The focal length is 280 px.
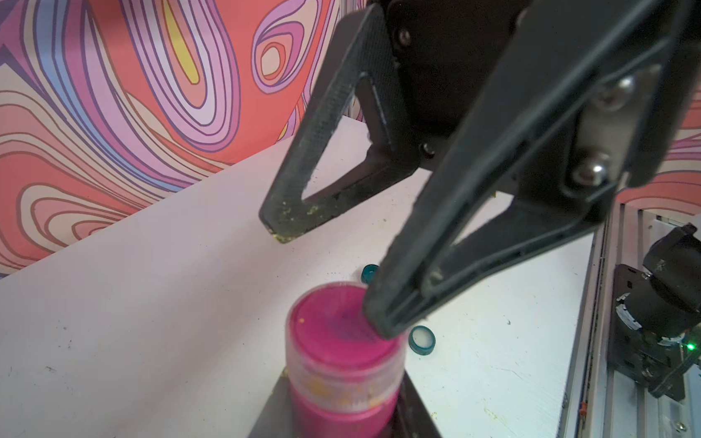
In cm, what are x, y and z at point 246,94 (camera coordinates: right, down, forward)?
(-24.2, -27.1, 64.5)

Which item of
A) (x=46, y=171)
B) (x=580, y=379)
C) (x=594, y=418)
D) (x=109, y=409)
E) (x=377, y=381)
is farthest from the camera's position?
(x=46, y=171)

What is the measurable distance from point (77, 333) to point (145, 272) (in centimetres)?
10.5

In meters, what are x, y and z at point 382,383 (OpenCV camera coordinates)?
(0.008, 0.040, 0.072)

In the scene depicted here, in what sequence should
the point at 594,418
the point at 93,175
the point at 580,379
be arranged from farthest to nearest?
the point at 93,175
the point at 580,379
the point at 594,418

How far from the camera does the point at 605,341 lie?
1.283 ft

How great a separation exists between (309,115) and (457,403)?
35.2 cm

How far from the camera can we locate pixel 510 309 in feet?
1.369

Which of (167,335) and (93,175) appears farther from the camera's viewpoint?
(93,175)

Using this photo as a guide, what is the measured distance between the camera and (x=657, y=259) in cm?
35.7

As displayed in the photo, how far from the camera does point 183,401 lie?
1.000 feet

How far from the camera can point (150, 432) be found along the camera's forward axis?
0.283m

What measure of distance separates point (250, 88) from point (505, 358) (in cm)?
68.5

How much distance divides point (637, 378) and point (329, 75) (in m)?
0.495

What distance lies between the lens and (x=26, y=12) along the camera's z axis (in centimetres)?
34.8

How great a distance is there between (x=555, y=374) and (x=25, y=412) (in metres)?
0.614

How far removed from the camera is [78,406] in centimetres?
29.6

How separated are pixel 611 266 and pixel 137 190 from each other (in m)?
0.865

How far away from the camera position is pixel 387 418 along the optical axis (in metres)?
0.078

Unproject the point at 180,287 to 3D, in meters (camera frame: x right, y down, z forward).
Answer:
(-0.258, 0.096, 0.412)

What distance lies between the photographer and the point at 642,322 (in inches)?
15.10

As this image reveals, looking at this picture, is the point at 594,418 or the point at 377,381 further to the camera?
the point at 594,418

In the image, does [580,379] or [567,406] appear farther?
[580,379]
